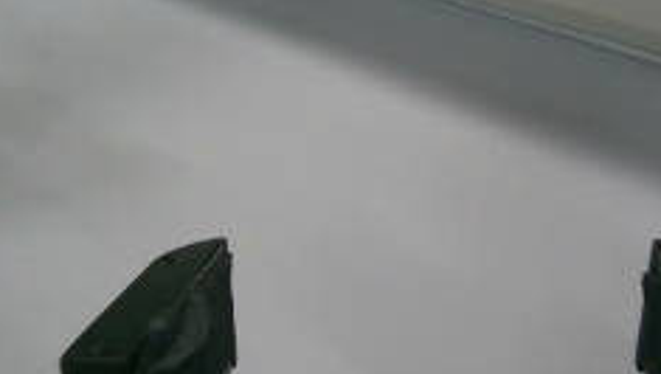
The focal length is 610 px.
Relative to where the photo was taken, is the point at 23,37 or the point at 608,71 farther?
the point at 23,37

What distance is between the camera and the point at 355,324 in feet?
0.653

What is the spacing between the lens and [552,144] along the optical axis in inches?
8.53

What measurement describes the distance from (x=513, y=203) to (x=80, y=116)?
205mm

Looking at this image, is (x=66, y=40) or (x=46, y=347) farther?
(x=66, y=40)

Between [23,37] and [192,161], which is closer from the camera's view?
[192,161]

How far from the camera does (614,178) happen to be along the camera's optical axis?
0.201 metres

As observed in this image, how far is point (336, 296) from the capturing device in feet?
0.680

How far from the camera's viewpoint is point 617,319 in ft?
0.569

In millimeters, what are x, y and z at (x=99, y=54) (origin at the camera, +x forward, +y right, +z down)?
(324, -114, -65)

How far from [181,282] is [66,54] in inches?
11.10

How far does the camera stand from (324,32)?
288 mm

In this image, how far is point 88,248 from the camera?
9.90 inches

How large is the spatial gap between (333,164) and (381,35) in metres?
0.071

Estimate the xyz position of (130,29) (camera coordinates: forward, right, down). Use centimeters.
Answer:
(32.9, -10.0, -7.9)

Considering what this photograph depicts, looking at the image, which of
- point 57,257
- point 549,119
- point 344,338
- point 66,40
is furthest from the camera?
point 66,40

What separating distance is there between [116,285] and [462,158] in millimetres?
139

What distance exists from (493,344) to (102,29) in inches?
10.31

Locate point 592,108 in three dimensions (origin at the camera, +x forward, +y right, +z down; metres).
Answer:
(0.220, 0.096, -0.029)

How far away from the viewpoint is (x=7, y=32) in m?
0.359

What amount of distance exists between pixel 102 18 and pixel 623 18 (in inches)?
10.15

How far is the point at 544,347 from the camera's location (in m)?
0.176

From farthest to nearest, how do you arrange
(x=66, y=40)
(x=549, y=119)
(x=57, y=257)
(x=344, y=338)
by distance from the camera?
(x=66, y=40) → (x=57, y=257) → (x=549, y=119) → (x=344, y=338)
